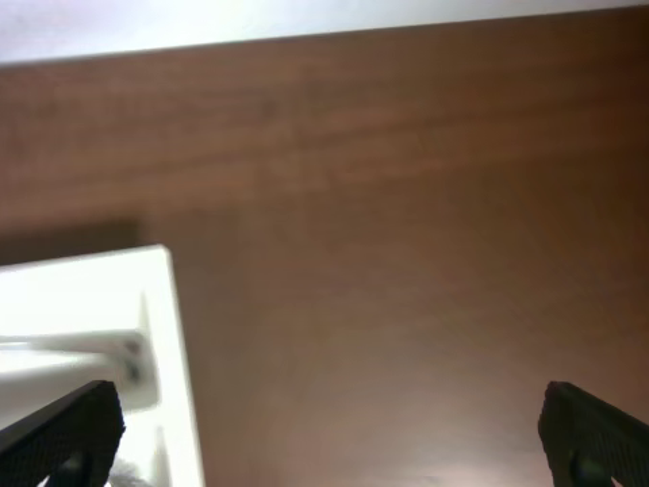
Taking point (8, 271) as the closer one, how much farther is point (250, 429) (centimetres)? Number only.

5

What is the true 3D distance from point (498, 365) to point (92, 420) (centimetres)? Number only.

38

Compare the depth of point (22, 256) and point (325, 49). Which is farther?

point (325, 49)

